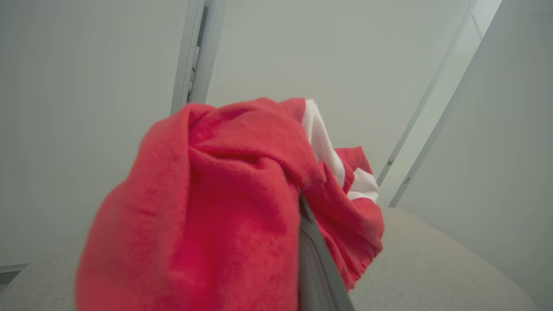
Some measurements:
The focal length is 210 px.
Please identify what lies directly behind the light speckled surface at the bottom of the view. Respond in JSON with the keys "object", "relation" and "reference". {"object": "pale wall panels", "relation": "behind", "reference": "light speckled surface"}
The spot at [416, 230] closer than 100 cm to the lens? Yep.
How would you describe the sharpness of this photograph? Soft and slightly blurred
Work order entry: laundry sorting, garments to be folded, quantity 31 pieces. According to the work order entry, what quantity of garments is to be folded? 31 pieces
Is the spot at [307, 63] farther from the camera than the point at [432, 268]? Yep.
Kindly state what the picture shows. A bunched red fabric item with white sections is seen close up with a dark grey gripper part, above a light speckled surface and in front of pale panels.
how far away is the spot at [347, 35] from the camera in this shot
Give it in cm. 66.0 cm.
